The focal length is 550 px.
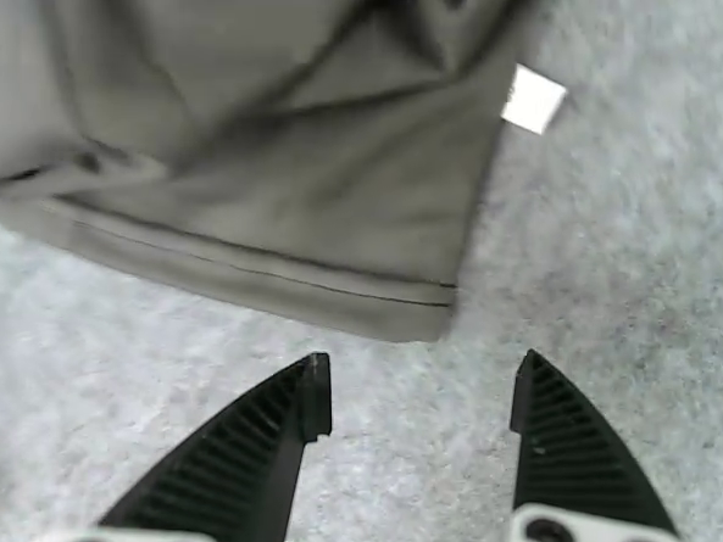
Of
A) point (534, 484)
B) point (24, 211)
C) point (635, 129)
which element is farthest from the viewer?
point (24, 211)

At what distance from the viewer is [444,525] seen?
7.21 inches

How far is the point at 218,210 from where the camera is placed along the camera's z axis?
0.17 m

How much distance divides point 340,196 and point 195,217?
46 millimetres

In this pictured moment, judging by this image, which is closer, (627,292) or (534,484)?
(534,484)

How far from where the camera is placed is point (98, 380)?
7.32 inches

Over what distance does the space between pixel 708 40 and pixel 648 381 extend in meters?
0.10

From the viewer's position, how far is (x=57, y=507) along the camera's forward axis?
0.643ft

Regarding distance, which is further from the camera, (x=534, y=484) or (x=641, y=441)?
(x=641, y=441)

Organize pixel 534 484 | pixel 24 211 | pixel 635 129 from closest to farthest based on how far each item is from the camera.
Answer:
pixel 534 484
pixel 635 129
pixel 24 211

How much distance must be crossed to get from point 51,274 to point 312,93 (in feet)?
0.34

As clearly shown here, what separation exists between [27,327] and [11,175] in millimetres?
50

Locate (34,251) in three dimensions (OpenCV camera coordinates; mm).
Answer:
(-106, -6, 180)

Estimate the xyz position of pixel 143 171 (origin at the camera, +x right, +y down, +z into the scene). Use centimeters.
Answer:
(-6.6, -3.0, 16.9)

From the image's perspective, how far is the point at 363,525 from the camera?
186 millimetres

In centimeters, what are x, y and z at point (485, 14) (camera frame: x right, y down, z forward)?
(3.4, -7.1, 15.4)

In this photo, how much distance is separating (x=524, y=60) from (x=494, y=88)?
0.036 ft

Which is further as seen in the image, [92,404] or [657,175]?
[92,404]

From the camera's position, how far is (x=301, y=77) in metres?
0.16

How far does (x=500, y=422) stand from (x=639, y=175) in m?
0.08

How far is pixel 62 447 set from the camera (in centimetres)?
19.2

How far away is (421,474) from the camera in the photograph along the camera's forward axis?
18.1 centimetres

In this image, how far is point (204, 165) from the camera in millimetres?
170
